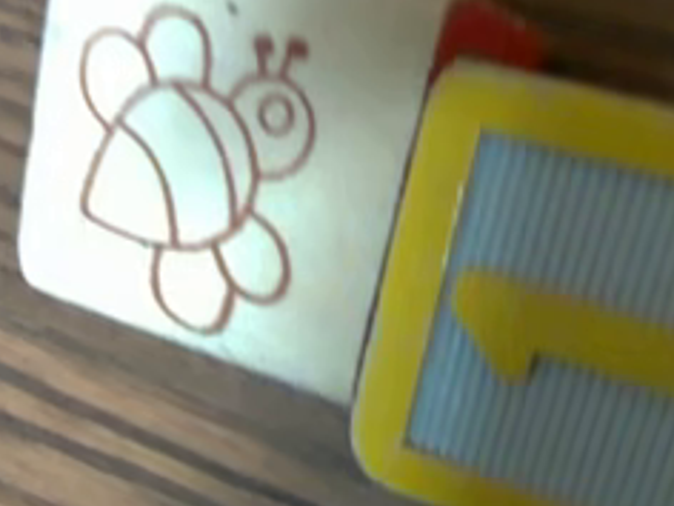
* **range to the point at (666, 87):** 8 centimetres
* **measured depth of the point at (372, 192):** 6 centimetres
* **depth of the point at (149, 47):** 7 centimetres
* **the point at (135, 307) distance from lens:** 7 centimetres
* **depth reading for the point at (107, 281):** 7 centimetres
